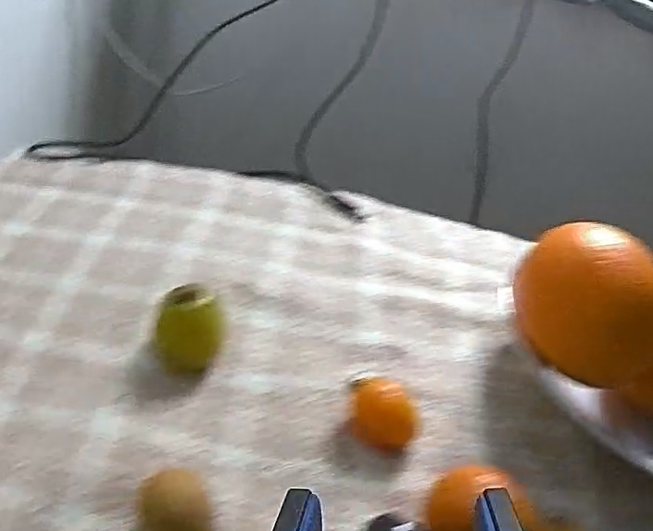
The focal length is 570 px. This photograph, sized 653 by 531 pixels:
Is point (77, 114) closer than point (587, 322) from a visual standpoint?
No

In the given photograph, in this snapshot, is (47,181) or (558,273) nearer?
(558,273)

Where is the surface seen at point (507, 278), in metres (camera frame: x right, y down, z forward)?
(0.109, 0.006, 0.336)

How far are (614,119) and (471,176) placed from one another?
0.602ft

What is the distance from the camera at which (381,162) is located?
0.638 meters

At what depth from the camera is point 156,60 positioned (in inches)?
22.81

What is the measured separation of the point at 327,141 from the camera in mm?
627

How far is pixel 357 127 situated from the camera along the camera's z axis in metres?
0.615

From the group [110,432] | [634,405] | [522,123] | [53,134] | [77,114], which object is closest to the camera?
[110,432]

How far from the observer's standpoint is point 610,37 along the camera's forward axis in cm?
53.1

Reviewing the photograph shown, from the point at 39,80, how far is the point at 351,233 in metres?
0.296

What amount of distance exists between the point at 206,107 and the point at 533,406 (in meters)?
0.489

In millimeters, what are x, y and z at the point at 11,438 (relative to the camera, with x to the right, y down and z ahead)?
(-119, 58, 182)

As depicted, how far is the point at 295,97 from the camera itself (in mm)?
598

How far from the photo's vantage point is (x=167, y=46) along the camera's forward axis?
1.872 ft

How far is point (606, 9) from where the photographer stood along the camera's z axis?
0.515 metres

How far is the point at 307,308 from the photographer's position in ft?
0.906

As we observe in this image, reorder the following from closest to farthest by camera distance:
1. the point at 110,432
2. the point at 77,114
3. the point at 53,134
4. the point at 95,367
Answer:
the point at 110,432
the point at 95,367
the point at 53,134
the point at 77,114

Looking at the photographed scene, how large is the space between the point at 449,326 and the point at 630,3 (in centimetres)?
46.3

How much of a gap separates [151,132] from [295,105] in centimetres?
16.8

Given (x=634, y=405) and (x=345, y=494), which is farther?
(x=634, y=405)

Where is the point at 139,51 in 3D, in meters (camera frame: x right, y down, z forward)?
(-0.207, -0.238, 0.574)

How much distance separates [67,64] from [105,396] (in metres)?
0.371
